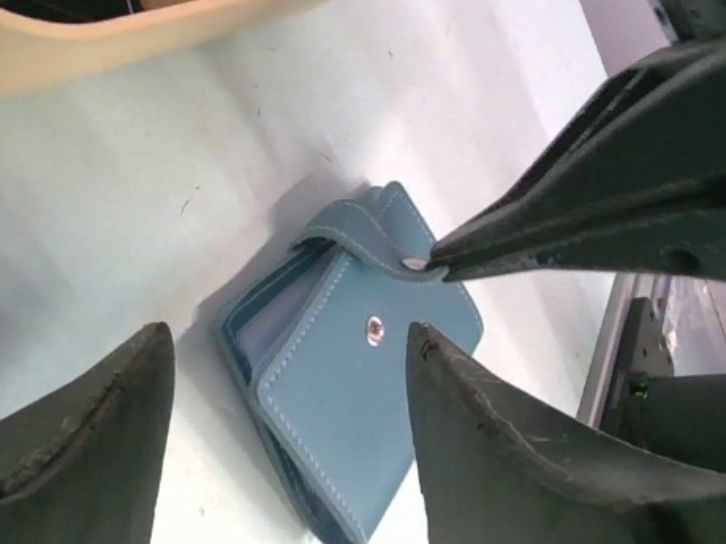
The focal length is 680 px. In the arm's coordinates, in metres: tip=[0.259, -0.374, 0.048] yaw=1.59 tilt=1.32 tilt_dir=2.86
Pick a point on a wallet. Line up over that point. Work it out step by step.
Wallet: at (313, 326)
Going straight down, the gripper lands at: (168, 358)
Offset right in the image ≈ 0.033 m
Offset up in the image ≈ 0.010 m
Image right, in the arm's axes = (cos(yaw), sin(yaw)) = (cos(1.59), sin(1.59)) = (-0.019, 1.000)
Image up, in the arm's axes = (-sin(yaw), cos(yaw)) = (-1.000, -0.019)
Move = offset right × image right + offset up × image up = 0.033 × (-0.019, 1.000) + 0.010 × (-1.000, -0.019) = (-0.011, 0.033) m
Target = tip + move = (0.259, -0.374) + (-0.011, 0.033) = (0.248, -0.341) m
Length of the move = √((-0.011)² + 0.033²) = 0.035 m
Lined up already (within 0.02 m)? 0.035 ≥ 0.02, so no
